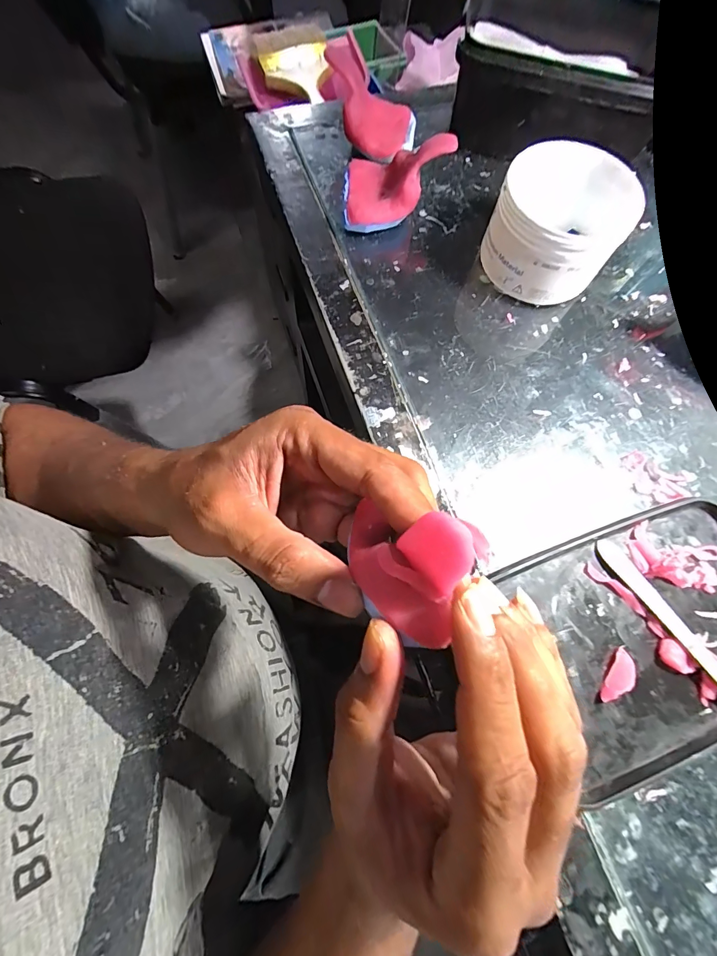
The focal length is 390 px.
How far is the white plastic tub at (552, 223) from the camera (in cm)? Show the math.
Edges: (593, 146), (530, 305)
Real size ≈ 12.4 cm
Apparent size = √((593 − 530)² + (305 − 146)²) = 171 px
Depth = focal length × real size ÷ apparent size = 390 × 12.4 ÷ 171 = 28.3 cm
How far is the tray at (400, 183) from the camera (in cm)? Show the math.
Edges: (344, 183), (457, 150)
Real size ≈ 9.1 cm
Apparent size = √((457 − 344)² + (183 − 150)²) = 118 px
Depth = focal length × real size ÷ apparent size = 390 × 9.1 ÷ 118 = 30.1 cm
